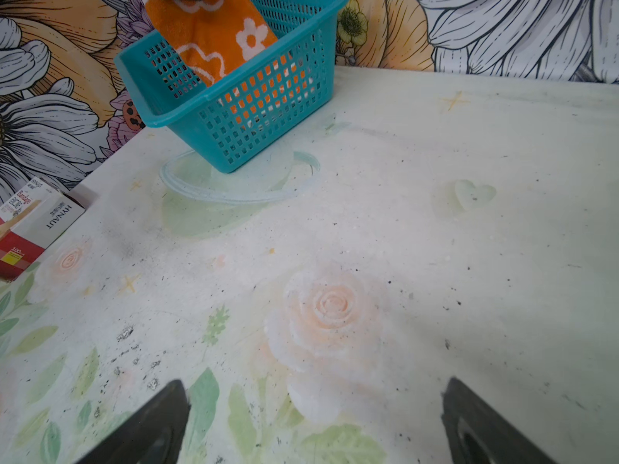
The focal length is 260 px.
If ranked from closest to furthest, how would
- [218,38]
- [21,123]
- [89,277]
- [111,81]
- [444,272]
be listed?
[444,272] → [89,277] → [218,38] → [21,123] → [111,81]

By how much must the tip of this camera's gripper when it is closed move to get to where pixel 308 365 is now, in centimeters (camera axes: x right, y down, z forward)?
(-0.2, 4.1, 10.3)

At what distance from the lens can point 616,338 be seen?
151 millimetres

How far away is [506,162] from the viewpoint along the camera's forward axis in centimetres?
24.2

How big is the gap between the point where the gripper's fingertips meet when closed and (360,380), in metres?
0.104

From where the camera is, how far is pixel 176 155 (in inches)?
17.17

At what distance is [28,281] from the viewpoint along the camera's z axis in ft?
1.206

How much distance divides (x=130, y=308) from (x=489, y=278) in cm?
34.3

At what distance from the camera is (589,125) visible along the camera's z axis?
237mm

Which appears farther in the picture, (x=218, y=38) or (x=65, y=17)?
(x=65, y=17)

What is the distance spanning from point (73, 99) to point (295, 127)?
0.429m

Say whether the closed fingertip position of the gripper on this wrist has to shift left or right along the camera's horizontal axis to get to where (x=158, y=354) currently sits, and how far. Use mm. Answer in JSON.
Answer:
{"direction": "left", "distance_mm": 141}

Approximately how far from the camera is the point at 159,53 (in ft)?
1.604

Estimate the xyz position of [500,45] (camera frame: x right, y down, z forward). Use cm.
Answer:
(22.9, -20.9, 31.9)

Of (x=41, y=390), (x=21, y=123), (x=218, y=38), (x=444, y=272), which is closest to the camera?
(x=444, y=272)

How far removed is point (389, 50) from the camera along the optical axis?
0.407m

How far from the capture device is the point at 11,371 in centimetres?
28.5

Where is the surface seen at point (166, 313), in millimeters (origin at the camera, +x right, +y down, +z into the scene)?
(-145, 78, 263)

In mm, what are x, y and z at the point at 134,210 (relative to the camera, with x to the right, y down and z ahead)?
(-254, -29, 385)

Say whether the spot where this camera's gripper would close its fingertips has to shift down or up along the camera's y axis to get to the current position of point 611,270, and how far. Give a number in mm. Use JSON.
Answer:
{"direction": "up", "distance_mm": 31}

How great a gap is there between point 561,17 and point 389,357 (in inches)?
14.35

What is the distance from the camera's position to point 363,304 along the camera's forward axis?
20.8 centimetres

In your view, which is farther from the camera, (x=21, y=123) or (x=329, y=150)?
(x=21, y=123)

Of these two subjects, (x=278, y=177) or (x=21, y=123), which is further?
(x=21, y=123)

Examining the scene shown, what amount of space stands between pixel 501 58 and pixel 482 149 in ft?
0.508

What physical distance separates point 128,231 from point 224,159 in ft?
0.545

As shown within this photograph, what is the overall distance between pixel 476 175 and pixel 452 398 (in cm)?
22.1
